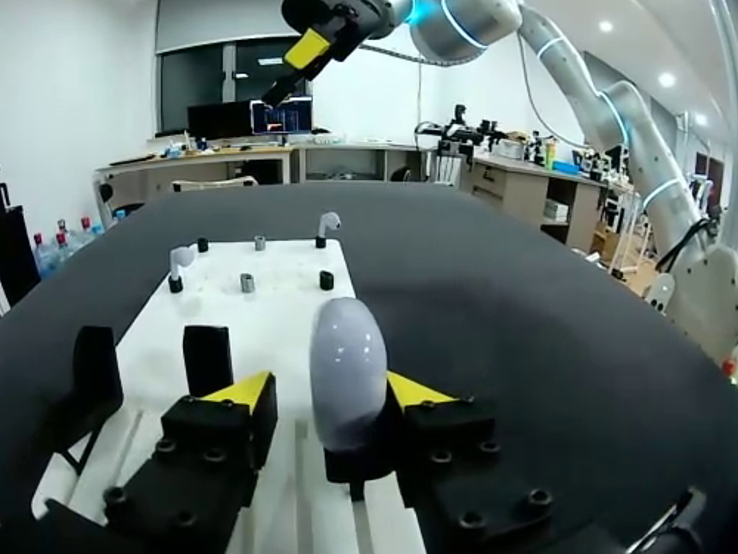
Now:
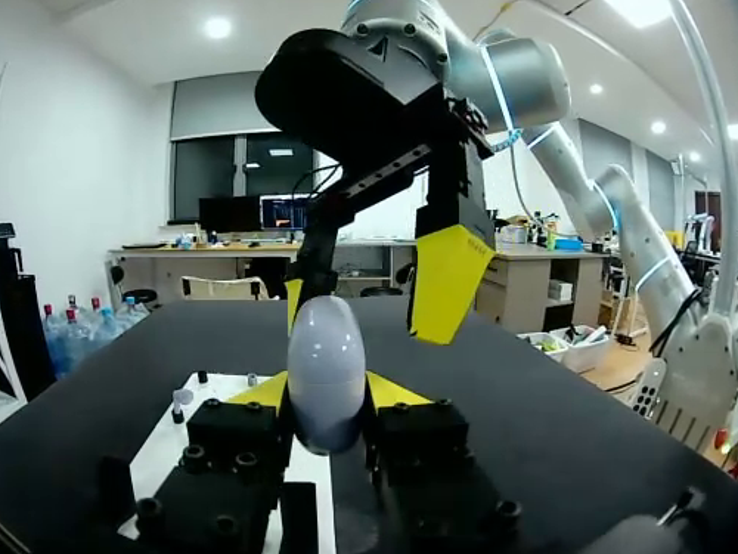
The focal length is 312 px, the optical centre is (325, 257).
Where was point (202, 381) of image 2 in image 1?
[202, 250]
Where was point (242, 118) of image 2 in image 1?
[231, 26]
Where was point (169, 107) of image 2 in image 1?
[153, 21]
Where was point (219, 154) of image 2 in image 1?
[207, 61]
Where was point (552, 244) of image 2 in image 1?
[550, 164]
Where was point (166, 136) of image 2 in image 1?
[151, 50]
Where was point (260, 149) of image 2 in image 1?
[249, 58]
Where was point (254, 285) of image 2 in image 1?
[247, 183]
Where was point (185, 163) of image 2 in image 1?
[171, 73]
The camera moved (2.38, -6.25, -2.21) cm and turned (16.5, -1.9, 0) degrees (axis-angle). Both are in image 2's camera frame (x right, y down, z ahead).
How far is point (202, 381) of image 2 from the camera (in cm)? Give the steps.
Match in image 1: (202, 250)
Lens distortion: too large to triangulate
Depth ≈ 31.6 cm
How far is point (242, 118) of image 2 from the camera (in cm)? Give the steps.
Match in image 1: (231, 26)
Lens distortion: too large to triangulate
Depth ≈ 270.3 cm
